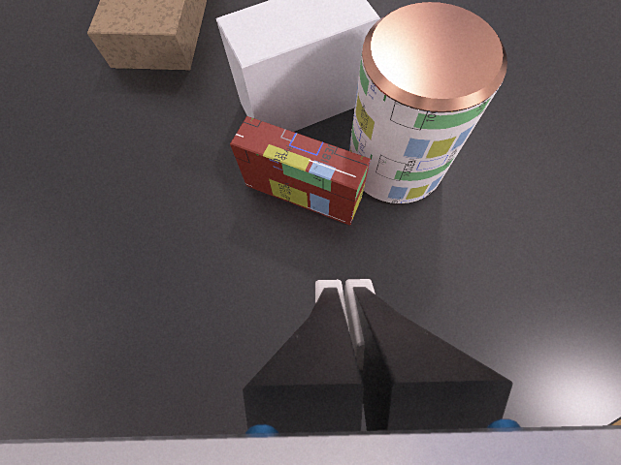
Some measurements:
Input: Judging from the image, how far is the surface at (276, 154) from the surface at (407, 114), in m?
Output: 0.083
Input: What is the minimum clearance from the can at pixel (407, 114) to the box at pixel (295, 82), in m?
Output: 0.026
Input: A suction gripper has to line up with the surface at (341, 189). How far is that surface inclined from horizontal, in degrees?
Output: 89
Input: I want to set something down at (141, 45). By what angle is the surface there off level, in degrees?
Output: 90
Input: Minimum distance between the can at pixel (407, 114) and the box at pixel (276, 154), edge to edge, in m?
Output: 0.005
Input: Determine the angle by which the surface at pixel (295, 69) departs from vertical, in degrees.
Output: 0
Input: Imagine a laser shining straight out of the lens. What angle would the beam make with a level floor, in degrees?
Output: 69
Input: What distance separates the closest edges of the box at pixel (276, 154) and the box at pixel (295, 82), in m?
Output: 0.016
